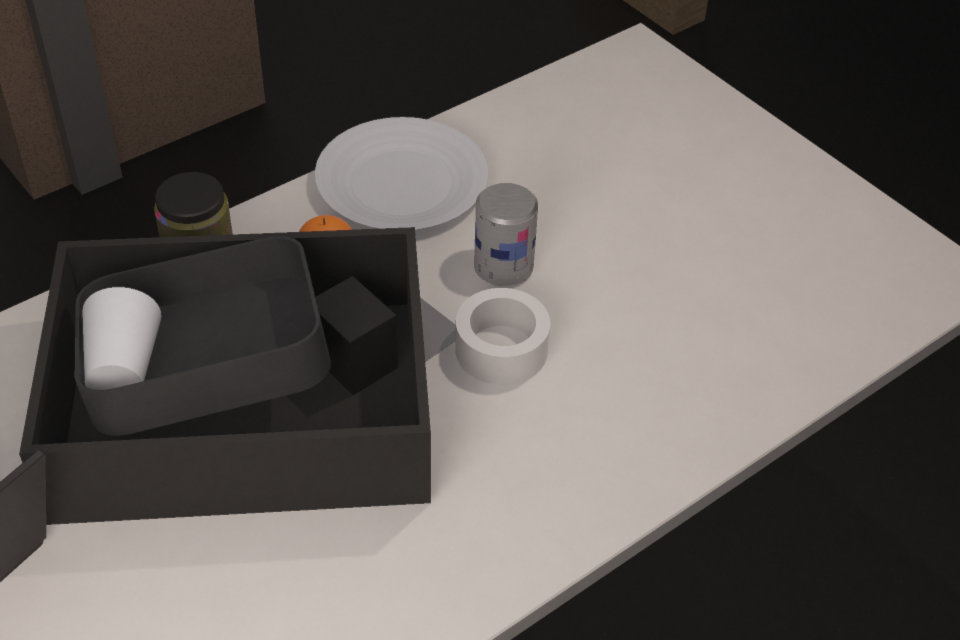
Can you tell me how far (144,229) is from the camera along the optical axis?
9.540 ft

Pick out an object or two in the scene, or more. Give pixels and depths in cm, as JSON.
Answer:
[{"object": "cup", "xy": [118, 337], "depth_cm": 137.1}, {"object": "bin", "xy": [214, 328], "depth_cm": 147.4}]

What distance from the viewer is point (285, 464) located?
1358 millimetres

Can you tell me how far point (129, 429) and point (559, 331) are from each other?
1.708ft

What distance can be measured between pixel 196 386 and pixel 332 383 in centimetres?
22.6

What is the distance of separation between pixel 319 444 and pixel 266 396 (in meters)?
0.078

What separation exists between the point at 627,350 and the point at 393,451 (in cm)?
35.9

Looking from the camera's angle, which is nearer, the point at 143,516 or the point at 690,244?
the point at 143,516

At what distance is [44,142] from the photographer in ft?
9.464

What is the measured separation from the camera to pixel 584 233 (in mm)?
1722

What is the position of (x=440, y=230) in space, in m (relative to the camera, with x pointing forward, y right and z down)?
(1.719, -0.050, -0.114)

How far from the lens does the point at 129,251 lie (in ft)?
4.989

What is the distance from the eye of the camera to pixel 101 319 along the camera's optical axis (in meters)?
1.385

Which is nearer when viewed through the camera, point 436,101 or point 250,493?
point 250,493

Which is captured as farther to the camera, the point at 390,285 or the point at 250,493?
the point at 390,285

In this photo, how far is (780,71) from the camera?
3.356 meters

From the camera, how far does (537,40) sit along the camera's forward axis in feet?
11.222

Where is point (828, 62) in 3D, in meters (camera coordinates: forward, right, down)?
(3.386, 0.874, -0.646)
